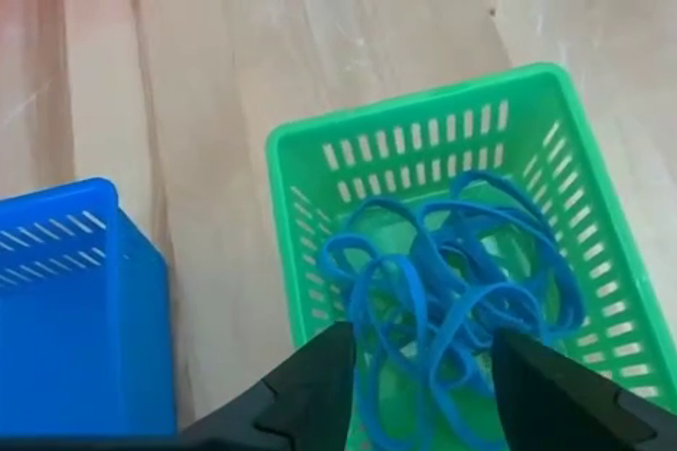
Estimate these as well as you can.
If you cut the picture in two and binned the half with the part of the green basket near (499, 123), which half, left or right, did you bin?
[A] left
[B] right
[B] right
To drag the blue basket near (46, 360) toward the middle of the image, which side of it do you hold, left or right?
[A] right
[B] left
[A] right
